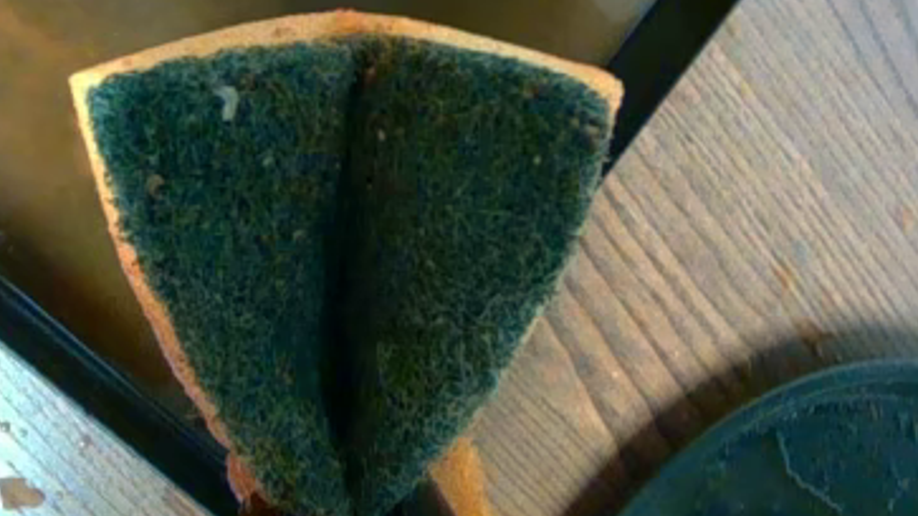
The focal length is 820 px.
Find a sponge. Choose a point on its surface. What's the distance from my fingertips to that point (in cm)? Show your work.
Where the fingertips would meet: pixel (336, 496), depth ~ 9.5 cm
Sponge: pixel (345, 155), depth ~ 8.1 cm
Forward = object depth - fingertip depth = 8.1 - 9.5 = -1.4 cm
Right of the fingertips ~ 0.1 cm
Down from the fingertips ~ -3.9 cm
Total distance = sqrt(forward**2 + right**2 + down**2) = sqrt((-1.4)**2 + 0.1**2 + (-3.9)**2) = 4.1 cm
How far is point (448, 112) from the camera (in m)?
0.078
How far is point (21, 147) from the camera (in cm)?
22.6
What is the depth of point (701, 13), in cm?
26.6
